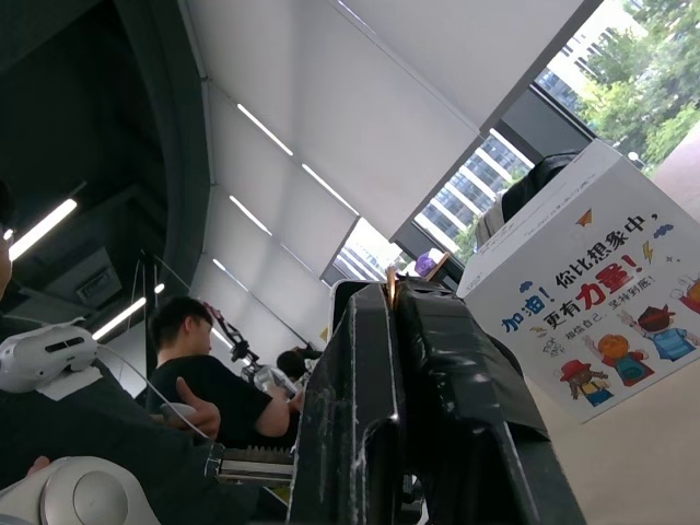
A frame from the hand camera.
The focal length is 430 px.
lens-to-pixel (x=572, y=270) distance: 31.0 centimeters
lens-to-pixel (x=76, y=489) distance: 26.4 centimeters
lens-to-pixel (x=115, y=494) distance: 27.9 centimeters
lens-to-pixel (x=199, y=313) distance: 125.7 centimeters
